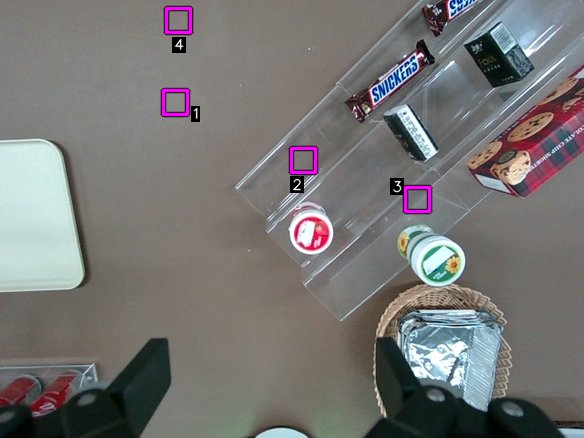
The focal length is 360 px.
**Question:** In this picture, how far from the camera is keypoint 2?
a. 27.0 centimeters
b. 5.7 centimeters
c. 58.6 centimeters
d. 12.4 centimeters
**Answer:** c. 58.6 centimeters

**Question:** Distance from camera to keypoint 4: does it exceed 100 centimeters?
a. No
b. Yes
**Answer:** a. No

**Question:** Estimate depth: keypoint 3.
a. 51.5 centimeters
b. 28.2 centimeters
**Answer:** a. 51.5 centimeters

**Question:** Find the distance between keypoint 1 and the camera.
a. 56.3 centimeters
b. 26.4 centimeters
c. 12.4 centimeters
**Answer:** a. 56.3 centimeters

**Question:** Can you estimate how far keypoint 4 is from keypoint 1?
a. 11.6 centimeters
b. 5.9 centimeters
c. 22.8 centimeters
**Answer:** a. 11.6 centimeters

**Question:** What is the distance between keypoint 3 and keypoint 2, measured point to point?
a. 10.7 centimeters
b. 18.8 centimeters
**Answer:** b. 18.8 centimeters

